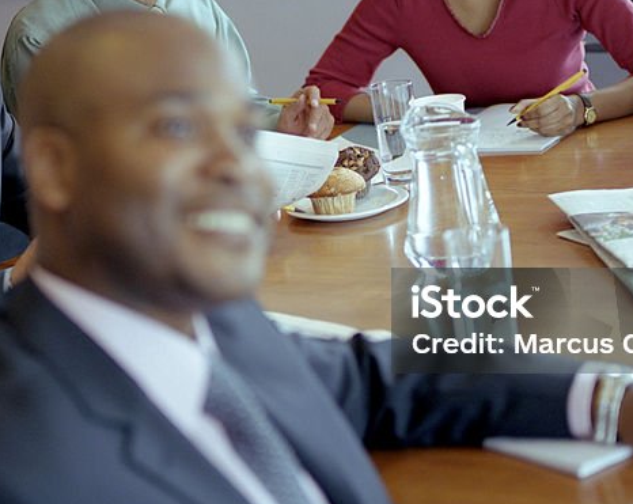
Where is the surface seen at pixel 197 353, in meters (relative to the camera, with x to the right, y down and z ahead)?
(-0.09, 0.08, 1.03)

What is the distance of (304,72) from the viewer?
4.81 m

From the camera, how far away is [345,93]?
309 centimetres

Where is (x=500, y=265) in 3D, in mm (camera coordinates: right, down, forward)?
(223, 16, 1659)

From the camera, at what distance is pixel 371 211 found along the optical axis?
84.1 inches

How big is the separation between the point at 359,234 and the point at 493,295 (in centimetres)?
48

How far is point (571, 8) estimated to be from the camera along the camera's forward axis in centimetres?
304

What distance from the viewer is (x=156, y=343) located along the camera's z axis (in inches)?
39.6

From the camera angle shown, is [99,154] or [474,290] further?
[474,290]

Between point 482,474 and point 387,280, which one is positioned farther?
point 387,280

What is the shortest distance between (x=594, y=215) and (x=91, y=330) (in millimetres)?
1043

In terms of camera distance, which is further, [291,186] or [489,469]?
[291,186]

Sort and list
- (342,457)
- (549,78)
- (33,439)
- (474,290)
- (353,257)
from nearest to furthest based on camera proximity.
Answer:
1. (33,439)
2. (342,457)
3. (474,290)
4. (353,257)
5. (549,78)

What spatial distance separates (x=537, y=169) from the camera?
2267 mm

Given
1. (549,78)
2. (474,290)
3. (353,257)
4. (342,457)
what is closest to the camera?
(342,457)

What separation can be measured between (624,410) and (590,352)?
22 cm

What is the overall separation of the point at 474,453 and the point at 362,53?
1996 millimetres

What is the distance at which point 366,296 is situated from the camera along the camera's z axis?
68.6 inches

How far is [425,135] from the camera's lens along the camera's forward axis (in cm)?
160

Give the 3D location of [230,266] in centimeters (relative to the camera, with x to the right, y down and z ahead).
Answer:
(-6, 1, 95)

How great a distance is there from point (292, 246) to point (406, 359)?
634 millimetres

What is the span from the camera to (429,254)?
1657 millimetres

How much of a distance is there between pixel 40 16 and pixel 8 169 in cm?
65
